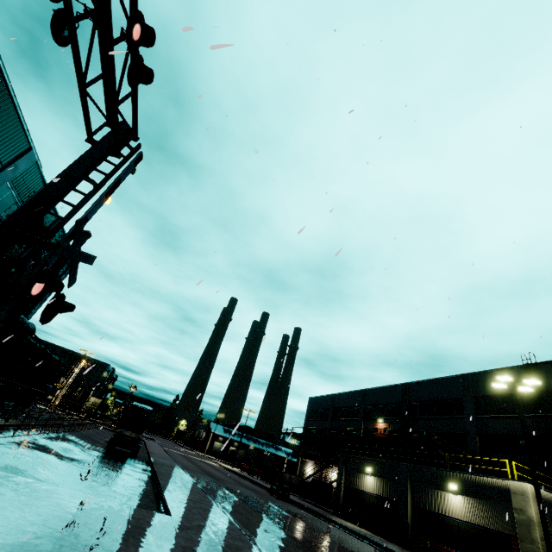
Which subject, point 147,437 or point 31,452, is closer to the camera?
point 31,452

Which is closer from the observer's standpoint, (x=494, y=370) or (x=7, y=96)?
(x=7, y=96)

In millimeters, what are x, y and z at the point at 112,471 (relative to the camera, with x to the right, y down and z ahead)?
(-8975, 10728, 15156)

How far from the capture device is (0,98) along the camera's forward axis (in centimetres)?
1544

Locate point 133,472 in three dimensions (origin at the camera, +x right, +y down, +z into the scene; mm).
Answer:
(-8760, 12042, 16938)

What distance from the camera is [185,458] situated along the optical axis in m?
40.0

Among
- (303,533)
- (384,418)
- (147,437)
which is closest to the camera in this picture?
(303,533)

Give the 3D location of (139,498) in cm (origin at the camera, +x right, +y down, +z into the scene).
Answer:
(-563, 918, 1137)

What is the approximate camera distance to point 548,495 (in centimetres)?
1516

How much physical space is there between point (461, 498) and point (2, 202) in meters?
35.8

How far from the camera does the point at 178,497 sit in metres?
11.5

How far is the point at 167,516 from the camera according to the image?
27.3 ft

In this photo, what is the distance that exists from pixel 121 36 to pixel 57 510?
10420 millimetres

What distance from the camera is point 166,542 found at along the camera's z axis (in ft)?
20.6

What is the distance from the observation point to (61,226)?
7.04 meters

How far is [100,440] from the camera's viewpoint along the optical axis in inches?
1131

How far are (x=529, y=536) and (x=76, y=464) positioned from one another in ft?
75.1

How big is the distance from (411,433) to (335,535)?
18.9m

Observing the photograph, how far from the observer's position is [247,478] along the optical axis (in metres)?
37.8

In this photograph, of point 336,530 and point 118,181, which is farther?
point 336,530

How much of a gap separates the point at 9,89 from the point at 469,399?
4236cm

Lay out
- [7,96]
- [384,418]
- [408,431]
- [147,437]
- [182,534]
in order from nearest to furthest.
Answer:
[182,534] → [7,96] → [408,431] → [384,418] → [147,437]

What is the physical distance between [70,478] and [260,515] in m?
9.93
